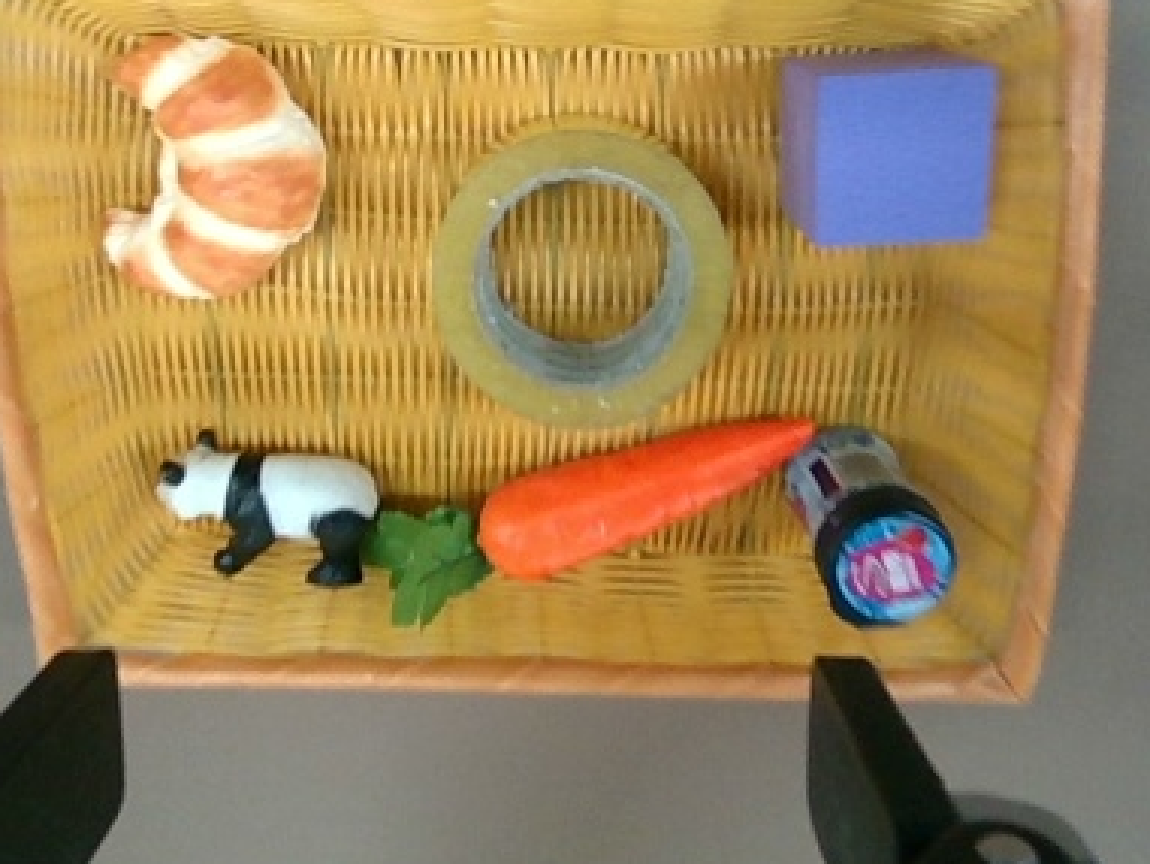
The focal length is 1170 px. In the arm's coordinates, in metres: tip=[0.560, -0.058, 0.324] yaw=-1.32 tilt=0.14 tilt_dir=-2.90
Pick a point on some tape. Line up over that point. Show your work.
Tape: pixel (559, 382)
Going straight down, the gripper lands at: (512, 257)
Offset right in the image ≈ 0.018 m
Offset up in the image ≈ -0.040 m
Image right, in the arm's axes = (cos(yaw), sin(yaw)) = (cos(-1.32), sin(-1.32)) = (0.248, -0.969)
Image up, in the arm's axes = (-sin(yaw), cos(yaw)) = (0.969, 0.248)
Move = offset right × image right + offset up × image up = 0.018 × (0.248, -0.969) + (-0.040) × (0.969, 0.248) = (-0.034, -0.027) m
Goal = tip + move = (0.560, -0.058) + (-0.034, -0.027) = (0.526, -0.085) m
Distance to move = √((-0.034)² + (-0.027)²) = 0.043 m
Lined up before the move (within 0.02 m)? 0.043 ≥ 0.02, so no
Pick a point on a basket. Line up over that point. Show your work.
Basket: pixel (418, 49)
Going straight down, the gripper lands at: (512, 257)
Offset right in the image ≈ -0.034 m
Offset up in the image ≈ 0.083 m
Image right, in the arm's axes = (cos(yaw), sin(yaw)) = (cos(-1.32), sin(-1.32)) = (0.248, -0.969)
Image up, in the arm's axes = (-sin(yaw), cos(yaw)) = (0.969, 0.248)
Move = offset right × image right + offset up × image up = -0.034 × (0.248, -0.969) + 0.083 × (0.969, 0.248) = (0.072, 0.054) m
Goal = tip + move = (0.560, -0.058) + (0.072, 0.054) = (0.632, -0.004) m
Distance to move = √(0.072² + 0.054²) = 0.090 m
Lined up before the move (within 0.02 m)? 0.090 ≥ 0.02, so no
